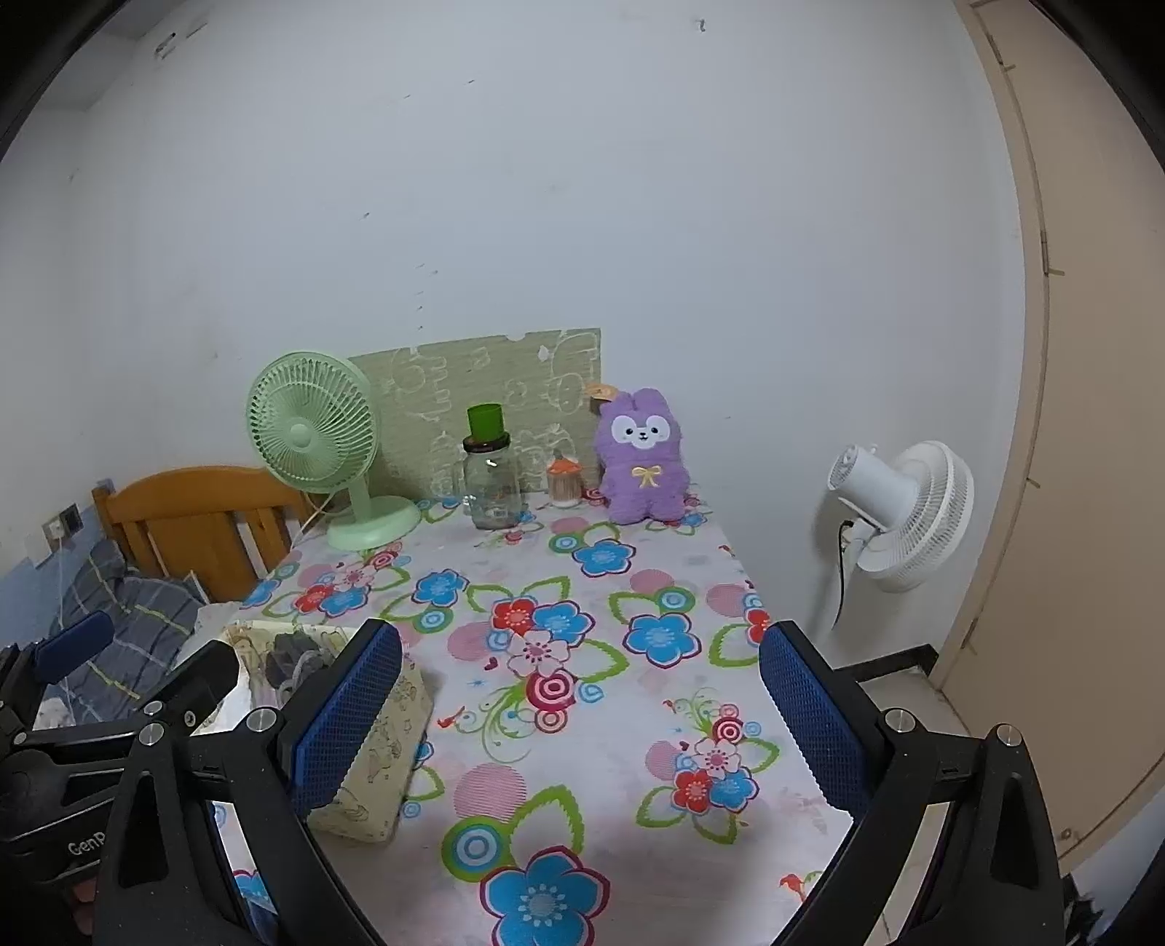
Input: With axes x forward, y left, z up, give the vector in cm that goes from the camera to the purple plush rabbit.
Output: [68.0, -8.9, 9.3]
